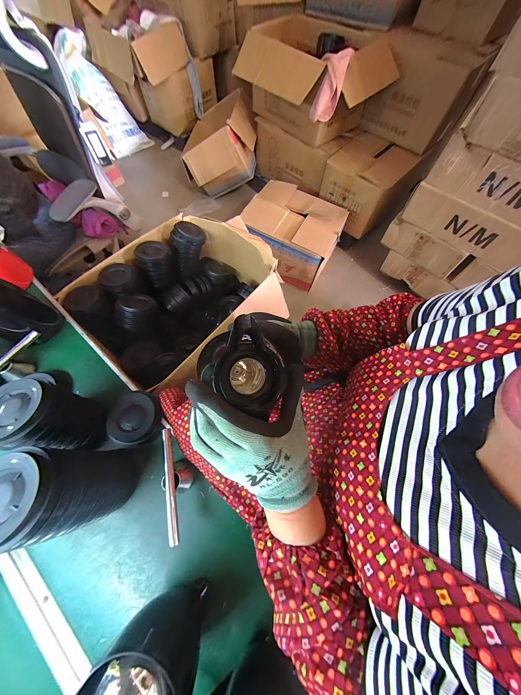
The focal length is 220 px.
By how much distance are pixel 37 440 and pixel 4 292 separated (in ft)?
1.255

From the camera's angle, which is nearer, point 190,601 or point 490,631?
point 490,631

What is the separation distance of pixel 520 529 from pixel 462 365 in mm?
127

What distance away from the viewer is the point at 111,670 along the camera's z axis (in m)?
0.262

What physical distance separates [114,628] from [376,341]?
687mm

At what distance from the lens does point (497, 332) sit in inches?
8.06

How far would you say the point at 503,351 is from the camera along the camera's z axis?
0.634 ft

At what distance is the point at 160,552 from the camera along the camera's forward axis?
1.441ft

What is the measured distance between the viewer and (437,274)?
4.309 feet

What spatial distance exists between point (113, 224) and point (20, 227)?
35.0 cm

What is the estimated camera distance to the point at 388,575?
17.8cm

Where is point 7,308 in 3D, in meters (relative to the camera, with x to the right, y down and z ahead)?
(-0.609, -0.095, 0.532)

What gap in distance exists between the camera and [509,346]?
0.190m

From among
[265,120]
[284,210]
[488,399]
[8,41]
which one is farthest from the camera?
[265,120]

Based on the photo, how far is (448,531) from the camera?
6.46 inches

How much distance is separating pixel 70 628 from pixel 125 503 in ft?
0.630

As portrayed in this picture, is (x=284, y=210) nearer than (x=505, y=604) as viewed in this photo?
No

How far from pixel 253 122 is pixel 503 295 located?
219.4 cm

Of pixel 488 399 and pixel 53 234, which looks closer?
pixel 488 399

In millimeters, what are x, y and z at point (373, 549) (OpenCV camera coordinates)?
(99, 177, 193)

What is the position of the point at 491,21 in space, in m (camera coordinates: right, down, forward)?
(1.193, -1.682, 1.140)

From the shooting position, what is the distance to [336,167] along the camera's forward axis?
148.4cm

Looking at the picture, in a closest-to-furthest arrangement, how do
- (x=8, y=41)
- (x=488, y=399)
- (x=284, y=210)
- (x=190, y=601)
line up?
(x=488, y=399)
(x=190, y=601)
(x=8, y=41)
(x=284, y=210)
